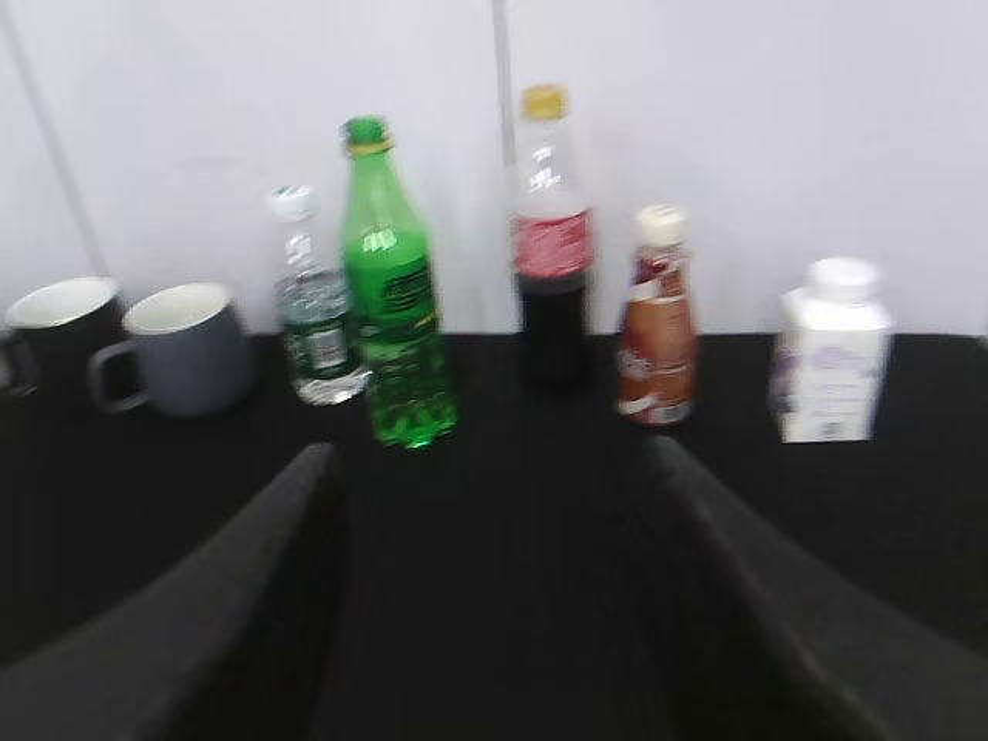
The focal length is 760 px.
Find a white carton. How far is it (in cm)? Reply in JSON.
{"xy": [832, 355], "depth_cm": 47.0}
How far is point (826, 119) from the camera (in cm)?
54.8
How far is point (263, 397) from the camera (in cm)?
61.0
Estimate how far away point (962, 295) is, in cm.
60.0
